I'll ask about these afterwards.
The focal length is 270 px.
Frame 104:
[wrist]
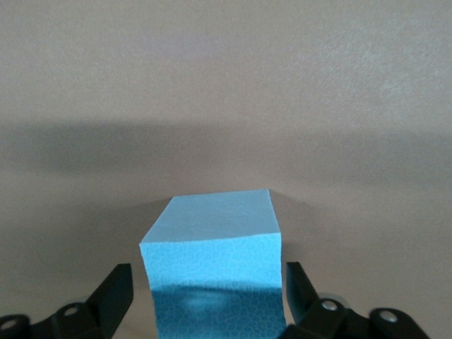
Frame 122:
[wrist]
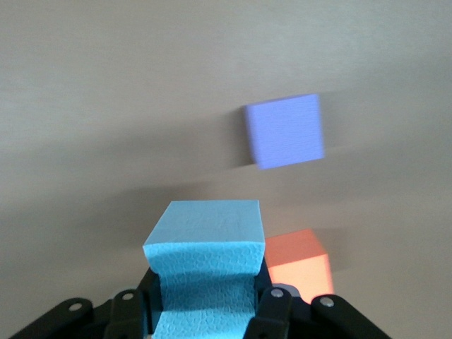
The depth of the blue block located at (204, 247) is 0.128m.
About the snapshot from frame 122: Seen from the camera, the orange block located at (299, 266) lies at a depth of 0.293m.
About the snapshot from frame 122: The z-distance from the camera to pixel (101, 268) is 0.350m.
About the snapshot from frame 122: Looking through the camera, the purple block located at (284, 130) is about 0.249m away.
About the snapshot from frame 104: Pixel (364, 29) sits 0.149m from the camera.
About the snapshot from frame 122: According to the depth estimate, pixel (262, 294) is 0.120m from the camera.
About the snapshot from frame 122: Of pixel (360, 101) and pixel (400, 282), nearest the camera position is pixel (360, 101).
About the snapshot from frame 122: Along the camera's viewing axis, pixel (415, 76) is 0.295m out.
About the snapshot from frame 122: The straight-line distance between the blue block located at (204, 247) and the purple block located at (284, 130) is 0.154m.
